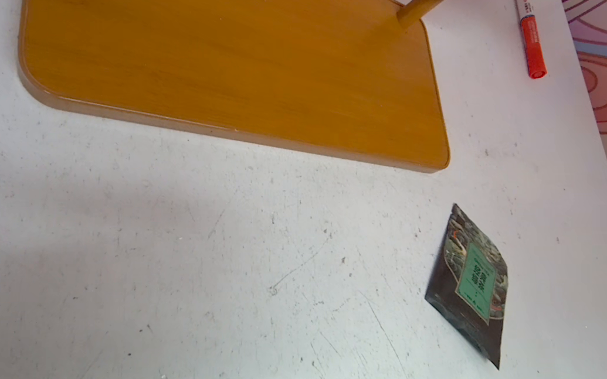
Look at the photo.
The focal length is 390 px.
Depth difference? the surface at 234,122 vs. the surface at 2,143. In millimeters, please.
~63 mm

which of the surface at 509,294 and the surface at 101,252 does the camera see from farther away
The surface at 509,294

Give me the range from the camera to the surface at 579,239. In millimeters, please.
~465 mm

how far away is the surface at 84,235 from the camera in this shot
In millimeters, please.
~154 mm

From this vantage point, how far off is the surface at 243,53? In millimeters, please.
~223 mm

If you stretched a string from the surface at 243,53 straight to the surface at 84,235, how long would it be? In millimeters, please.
~128 mm

